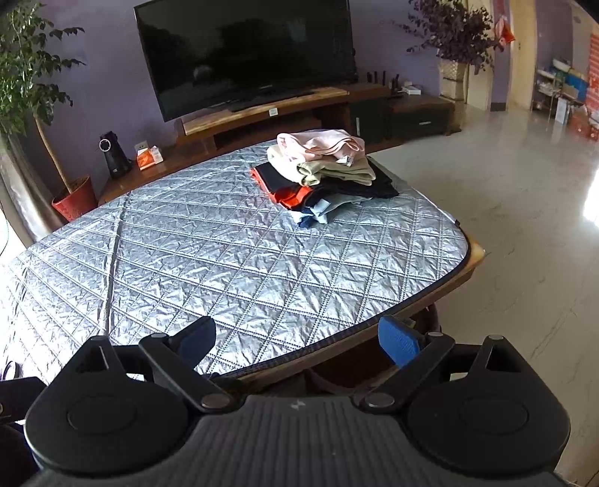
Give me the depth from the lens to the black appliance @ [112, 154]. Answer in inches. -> 46.0 inches.
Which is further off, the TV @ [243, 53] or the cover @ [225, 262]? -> The TV.
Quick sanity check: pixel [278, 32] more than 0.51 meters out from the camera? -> Yes.
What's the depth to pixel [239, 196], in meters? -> 0.620 meters.
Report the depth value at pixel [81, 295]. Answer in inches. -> 17.9 inches.
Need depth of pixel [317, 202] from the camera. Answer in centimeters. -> 49.1 centimeters.
